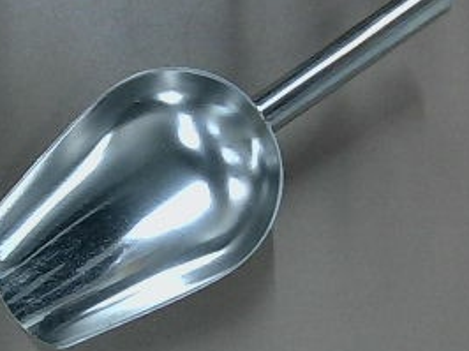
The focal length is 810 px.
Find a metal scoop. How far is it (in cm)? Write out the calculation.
Position in the image: (154, 194)
Opposite edges: (157, 69), (278, 207)
Size in pixels = √((278 − 157)² + (207 − 69)²) = 184 px
Actual size ≈ 8.0 cm
Depth = focal length × actual size ÷ size in pixels = 810 × 8.0 ÷ 184 = 35.2 cm
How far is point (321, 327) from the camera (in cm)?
38.7
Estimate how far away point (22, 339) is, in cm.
38.8
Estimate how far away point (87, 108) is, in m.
0.360
